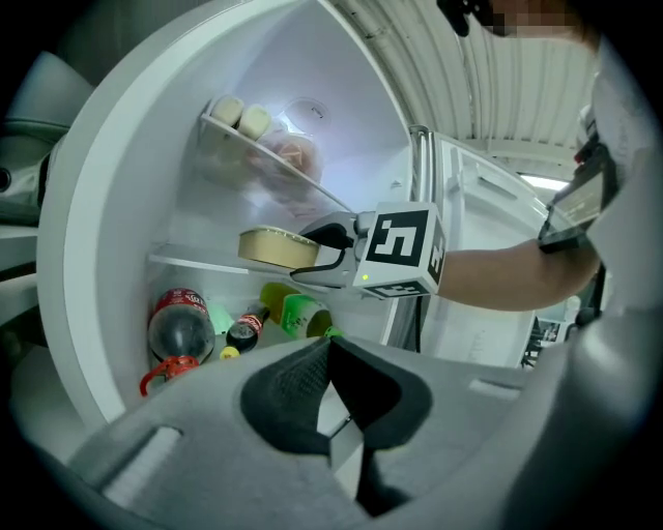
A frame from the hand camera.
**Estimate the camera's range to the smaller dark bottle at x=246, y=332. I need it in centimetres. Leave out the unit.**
25.8

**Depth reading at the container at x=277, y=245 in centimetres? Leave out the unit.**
20.2

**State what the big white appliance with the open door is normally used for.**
Keeping food and drinks cold

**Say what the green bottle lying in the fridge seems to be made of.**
It seems to be made of plastic.

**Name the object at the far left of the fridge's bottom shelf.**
A large bottle of dark soda

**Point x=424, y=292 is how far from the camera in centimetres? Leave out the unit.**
13.8

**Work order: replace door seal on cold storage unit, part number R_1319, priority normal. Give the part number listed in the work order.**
The part number is R_1319.

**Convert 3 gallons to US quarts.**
3 gallons equals 12 US quarts.

